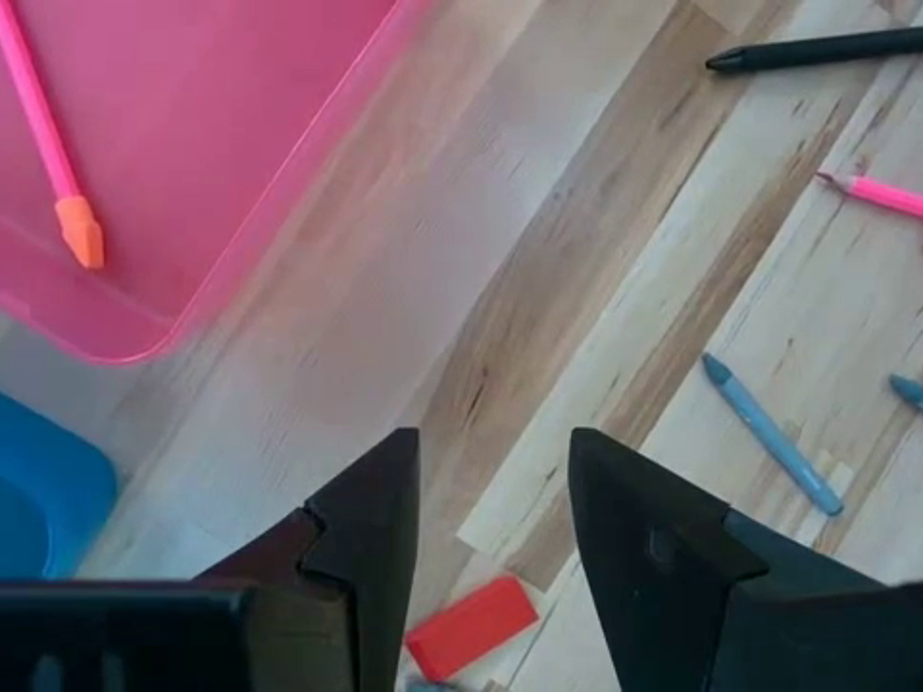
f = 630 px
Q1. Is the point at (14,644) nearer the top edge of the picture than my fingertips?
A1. no

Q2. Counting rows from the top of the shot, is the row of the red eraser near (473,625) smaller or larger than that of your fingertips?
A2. larger

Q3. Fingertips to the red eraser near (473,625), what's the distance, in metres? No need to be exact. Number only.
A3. 0.16

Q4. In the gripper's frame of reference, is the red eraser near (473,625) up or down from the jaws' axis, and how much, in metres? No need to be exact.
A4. down by 0.13

